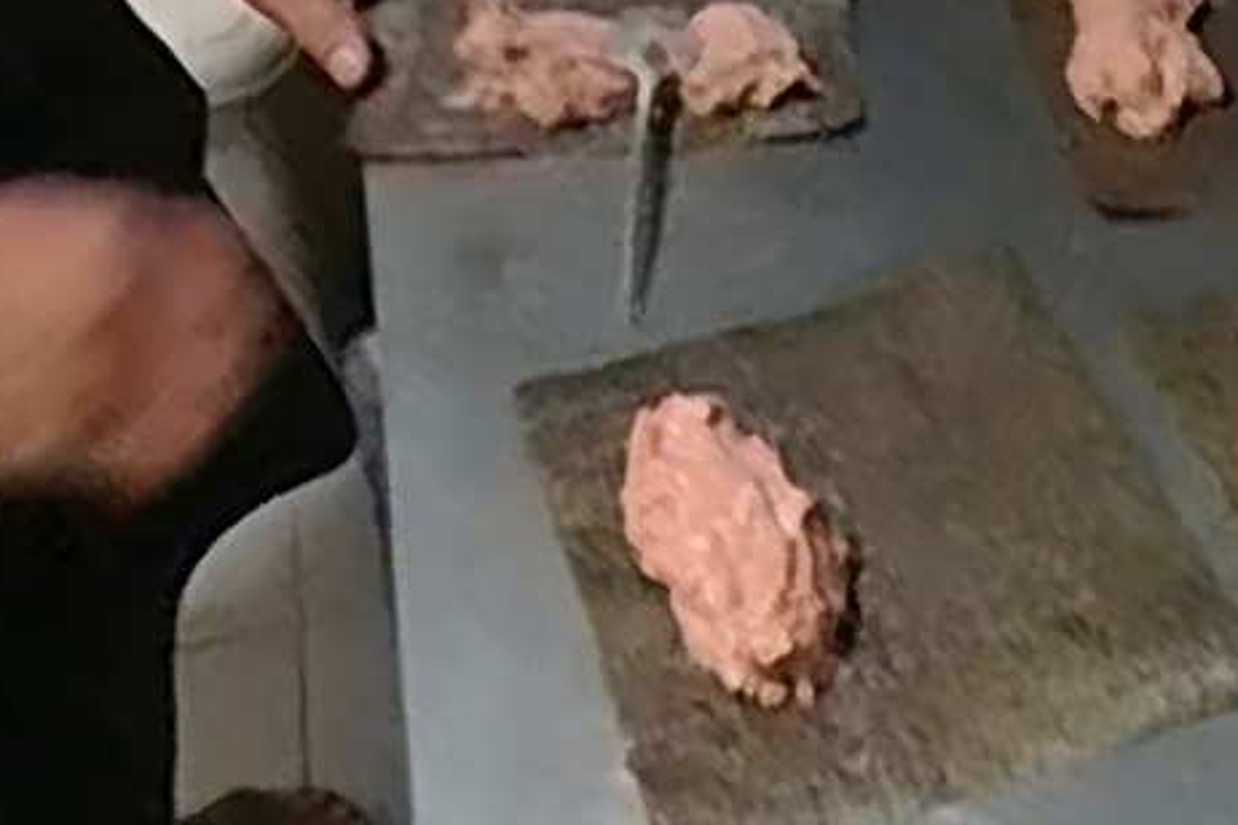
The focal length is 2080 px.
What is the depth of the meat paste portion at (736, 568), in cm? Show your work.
Endpoints: (644, 406), (813, 704)
Physical size ≈ 10.7 cm
Apparent size = √((813 − 644)² + (704 − 406)²) = 343 px
Depth = focal length × physical size ÷ apparent size = 2080 × 10.7 ÷ 343 = 64.9 cm
